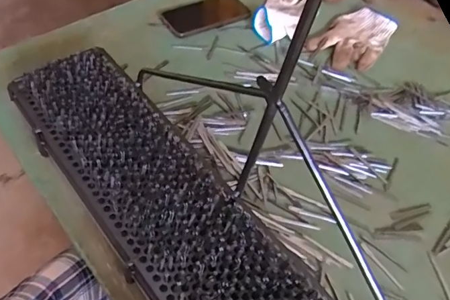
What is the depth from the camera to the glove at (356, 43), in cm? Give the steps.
Edges: (371, 9), (333, 68)
Actual size across the view ≈ 12.8 cm
Size in the image = √((371 - 333)² + (68 - 9)²) = 70 px
Focal length ≈ 410 px
Distance = focal length · actual size / size in the image = 410 · 12.8 / 70 = 75.0 cm
